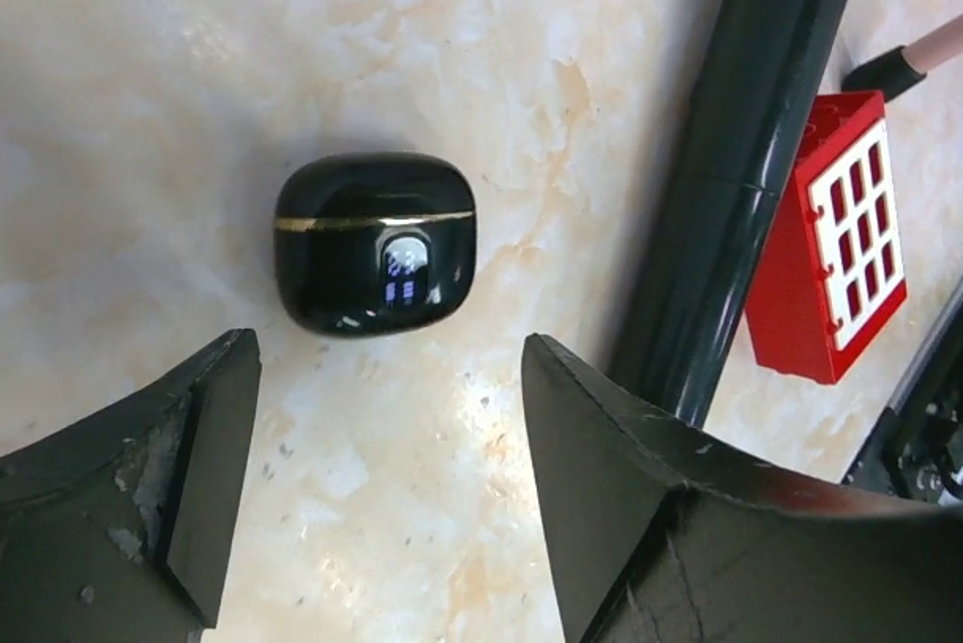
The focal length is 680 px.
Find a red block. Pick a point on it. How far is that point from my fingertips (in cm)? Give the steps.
Where the fingertips would meet: at (385, 352), depth ≈ 14.9 cm
Red block: at (828, 296), depth ≈ 25.5 cm
Ahead = object depth - fingertip depth = 25.5 - 14.9 = 10.6 cm
Right of the fingertips ≈ 16.7 cm
Down from the fingertips ≈ -0.7 cm
Distance = √(ahead² + right² + down²) = √(10.6² + 16.7² + (-0.7)²) = 19.8 cm
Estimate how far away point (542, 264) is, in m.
0.218
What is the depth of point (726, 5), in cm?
23.0
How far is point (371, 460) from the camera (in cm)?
19.4
